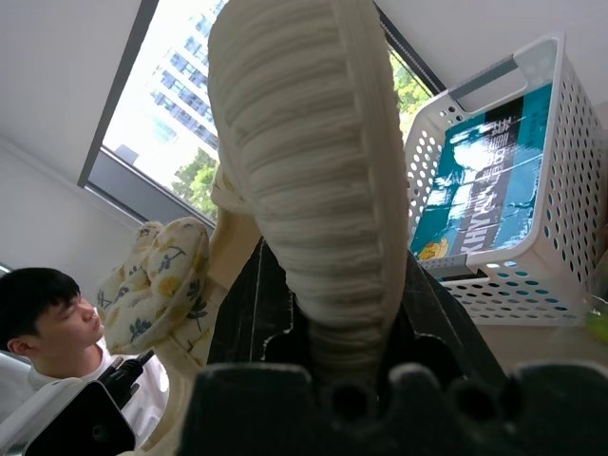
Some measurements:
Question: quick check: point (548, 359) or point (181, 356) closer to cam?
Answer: point (181, 356)

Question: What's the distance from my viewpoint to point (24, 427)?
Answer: 15.2 cm

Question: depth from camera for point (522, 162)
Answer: 39.1 cm

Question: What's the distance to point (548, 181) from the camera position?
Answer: 30.2 cm

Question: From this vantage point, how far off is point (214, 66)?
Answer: 6.5 cm

